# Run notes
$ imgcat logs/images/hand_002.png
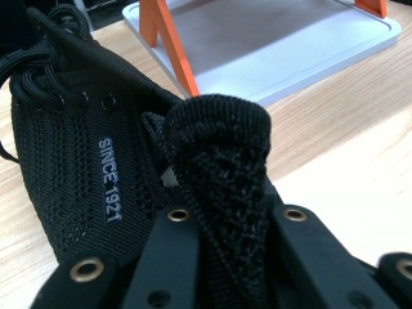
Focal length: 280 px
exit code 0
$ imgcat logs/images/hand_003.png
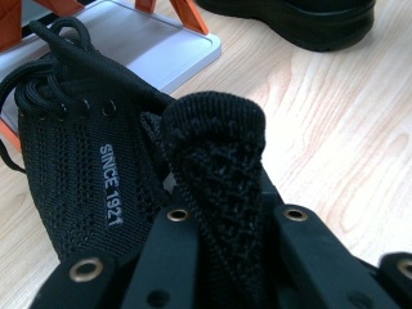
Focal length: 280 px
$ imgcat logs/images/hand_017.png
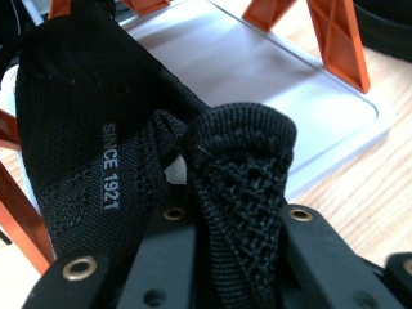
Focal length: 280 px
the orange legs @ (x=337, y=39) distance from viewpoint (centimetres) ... 20.3
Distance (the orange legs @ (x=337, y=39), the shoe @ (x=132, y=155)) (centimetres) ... 17.3
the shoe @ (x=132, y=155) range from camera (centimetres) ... 11.4
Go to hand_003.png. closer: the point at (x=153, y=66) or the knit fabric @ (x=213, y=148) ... knit fabric @ (x=213, y=148)
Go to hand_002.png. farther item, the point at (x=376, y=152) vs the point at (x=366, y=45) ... point at (x=366, y=45)
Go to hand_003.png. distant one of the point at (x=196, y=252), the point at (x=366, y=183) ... point at (x=366, y=183)
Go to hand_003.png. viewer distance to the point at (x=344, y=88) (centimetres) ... 27.1
